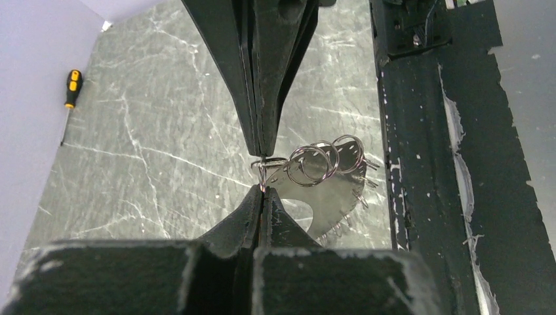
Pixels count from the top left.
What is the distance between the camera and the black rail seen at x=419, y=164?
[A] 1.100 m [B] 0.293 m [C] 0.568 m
B
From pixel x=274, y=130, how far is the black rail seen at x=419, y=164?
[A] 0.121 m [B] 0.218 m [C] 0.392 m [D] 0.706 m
B
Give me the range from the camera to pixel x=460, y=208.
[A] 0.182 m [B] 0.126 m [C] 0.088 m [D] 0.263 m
D
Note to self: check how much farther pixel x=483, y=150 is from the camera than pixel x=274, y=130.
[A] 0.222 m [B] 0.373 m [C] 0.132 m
C
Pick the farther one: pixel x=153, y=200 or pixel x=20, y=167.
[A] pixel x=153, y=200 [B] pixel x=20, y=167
B
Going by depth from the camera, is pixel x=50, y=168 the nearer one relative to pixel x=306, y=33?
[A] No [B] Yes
A
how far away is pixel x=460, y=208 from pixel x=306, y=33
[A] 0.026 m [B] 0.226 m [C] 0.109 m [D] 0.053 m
B
